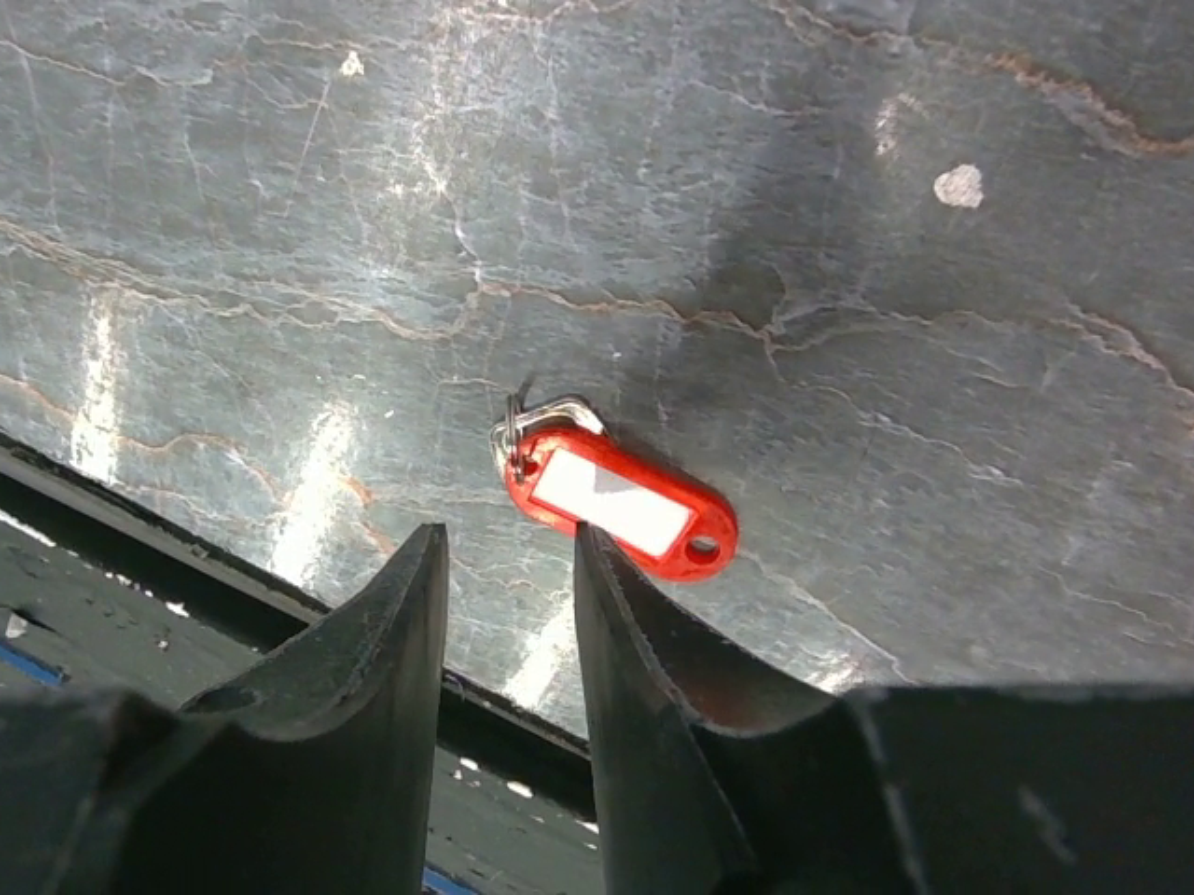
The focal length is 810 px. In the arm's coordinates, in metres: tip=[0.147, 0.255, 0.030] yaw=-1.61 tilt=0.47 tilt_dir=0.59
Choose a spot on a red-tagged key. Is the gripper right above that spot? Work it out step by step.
Red-tagged key: pixel (575, 480)
Spot straight below the gripper: (535, 493)
Error right in the picture ≈ 0.009 m
Error up in the picture ≈ 0.004 m
Picture right, in the arm's axes = (cos(yaw), sin(yaw)) = (cos(-1.61), sin(-1.61)) = (-0.039, -0.999)
Picture up, in the arm's axes = (-sin(yaw), cos(yaw)) = (0.999, -0.039)
Move = error right × picture right + error up × picture up = 0.009 × (-0.039, -0.999) + 0.004 × (0.999, -0.039) = (0.004, -0.009) m
Goal = tip + move = (0.147, 0.255) + (0.004, -0.009) = (0.151, 0.246) m
Length of the move = √(0.004² + (-0.009)²) = 0.010 m
Lined up (within 0.02 m)? 0.010 < 0.02, so yes
